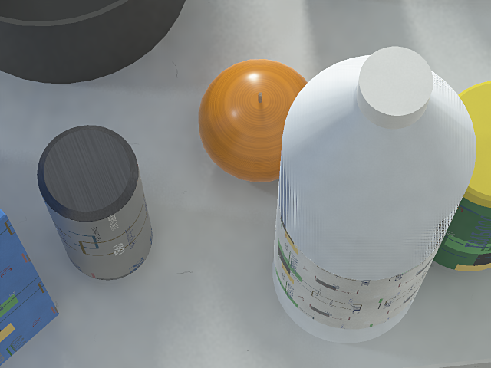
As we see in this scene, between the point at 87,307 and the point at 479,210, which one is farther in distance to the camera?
the point at 87,307

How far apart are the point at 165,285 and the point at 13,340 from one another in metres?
0.097

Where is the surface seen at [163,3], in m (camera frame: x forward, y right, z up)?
(0.895, -0.049, 0.109)

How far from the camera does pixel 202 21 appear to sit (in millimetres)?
945

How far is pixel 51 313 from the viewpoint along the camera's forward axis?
87.3 cm

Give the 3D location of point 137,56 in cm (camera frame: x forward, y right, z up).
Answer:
(93.2, -6.8, 8.0)

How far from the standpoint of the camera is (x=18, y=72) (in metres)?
0.923

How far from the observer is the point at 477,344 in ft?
2.895

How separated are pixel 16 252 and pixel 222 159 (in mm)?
172

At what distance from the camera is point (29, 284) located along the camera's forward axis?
2.614ft

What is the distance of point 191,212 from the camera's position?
35.70 inches

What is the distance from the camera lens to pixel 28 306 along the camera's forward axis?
0.826m

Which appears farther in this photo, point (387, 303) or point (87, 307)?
point (87, 307)

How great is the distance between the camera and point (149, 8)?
0.880m

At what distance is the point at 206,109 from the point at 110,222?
12.0 centimetres

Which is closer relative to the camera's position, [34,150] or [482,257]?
[482,257]

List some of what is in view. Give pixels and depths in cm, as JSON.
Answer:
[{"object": "bottle", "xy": [367, 192], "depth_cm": 64.2}]

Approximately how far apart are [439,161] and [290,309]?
24.9 centimetres
